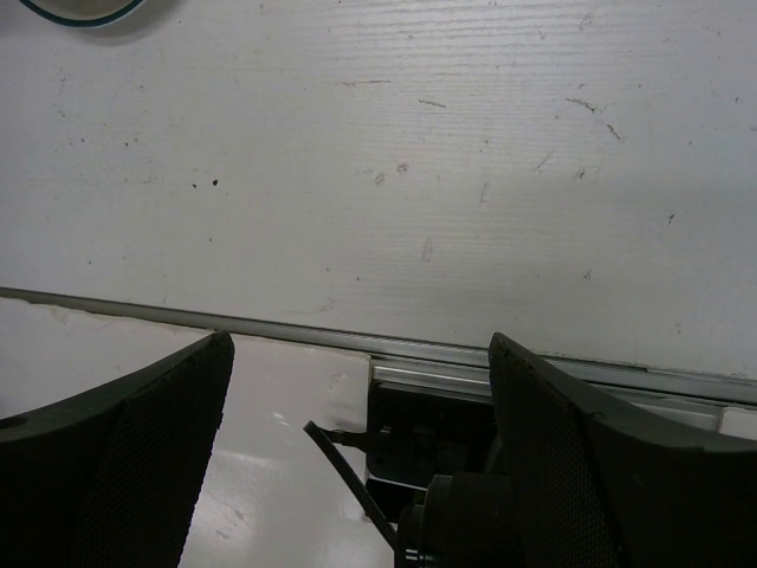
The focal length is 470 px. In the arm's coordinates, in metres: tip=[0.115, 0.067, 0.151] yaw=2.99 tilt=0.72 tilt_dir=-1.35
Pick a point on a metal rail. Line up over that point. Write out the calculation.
Metal rail: pixel (356, 337)
Spot straight below the gripper: (440, 268)
Gap right in the picture ≈ -0.055 m
Gap up in the picture ≈ -0.050 m
Picture right, in the arm's axes = (cos(yaw), sin(yaw)) = (cos(2.99), sin(2.99)) = (-0.989, 0.151)
Picture up, in the arm's axes = (-sin(yaw), cos(yaw)) = (-0.151, -0.989)
Move = gap right × picture right + gap up × picture up = -0.055 × (-0.989, 0.151) + (-0.050) × (-0.151, -0.989) = (0.062, 0.041) m
Goal = tip + move = (0.115, 0.067) + (0.062, 0.041) = (0.177, 0.108) m
Distance to move = √(0.062² + 0.041²) = 0.074 m
Already lined up (within 0.02 m)? 0.074 ≥ 0.02, so no
